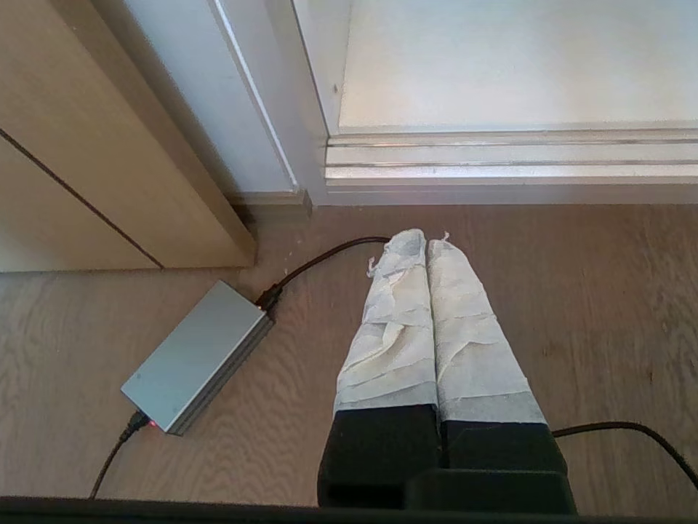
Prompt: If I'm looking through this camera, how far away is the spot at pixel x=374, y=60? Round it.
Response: approx. 34 in

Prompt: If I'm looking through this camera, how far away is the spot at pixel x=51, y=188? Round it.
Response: approx. 23 in

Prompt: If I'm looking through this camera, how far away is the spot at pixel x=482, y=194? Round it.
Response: approx. 31 in

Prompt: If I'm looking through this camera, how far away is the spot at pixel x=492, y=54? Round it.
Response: approx. 33 in

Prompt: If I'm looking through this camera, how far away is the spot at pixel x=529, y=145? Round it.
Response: approx. 30 in

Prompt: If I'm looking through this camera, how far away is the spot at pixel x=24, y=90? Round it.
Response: approx. 17 in

